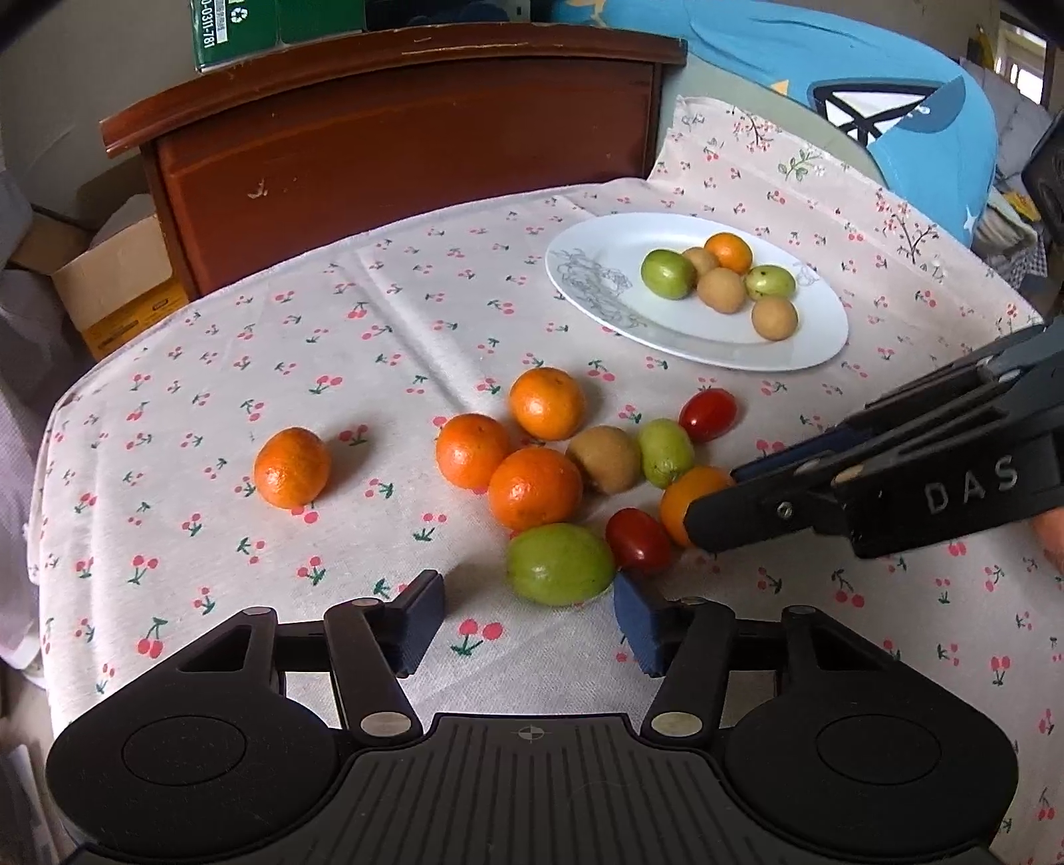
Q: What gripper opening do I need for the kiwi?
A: 0.024 meters
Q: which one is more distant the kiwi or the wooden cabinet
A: the wooden cabinet
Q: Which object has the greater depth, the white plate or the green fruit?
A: the white plate
